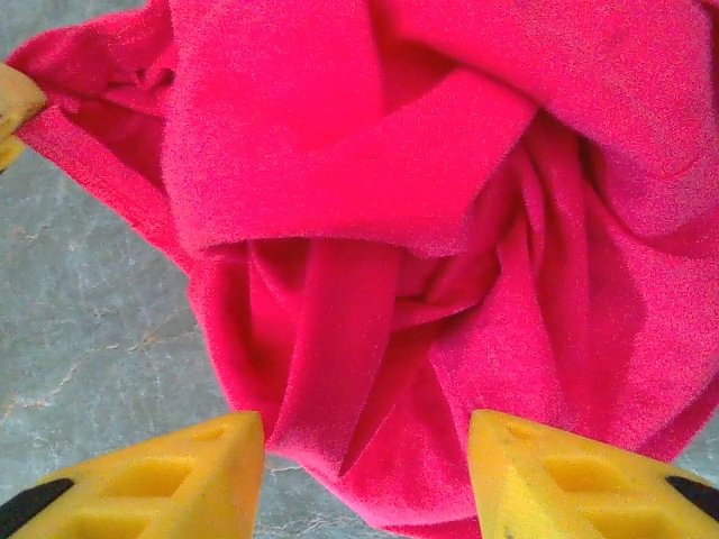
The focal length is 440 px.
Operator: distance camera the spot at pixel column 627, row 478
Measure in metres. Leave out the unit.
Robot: 0.064
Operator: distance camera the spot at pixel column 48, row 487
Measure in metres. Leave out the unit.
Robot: 0.063
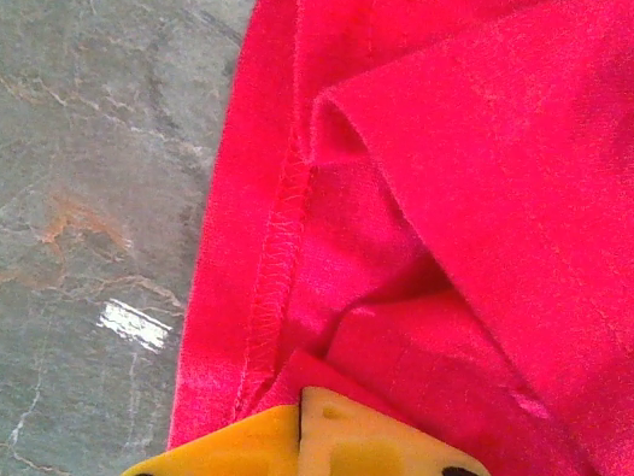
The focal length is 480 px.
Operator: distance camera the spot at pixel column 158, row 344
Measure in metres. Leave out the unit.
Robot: 0.103
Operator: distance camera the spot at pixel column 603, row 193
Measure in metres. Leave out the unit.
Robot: 0.081
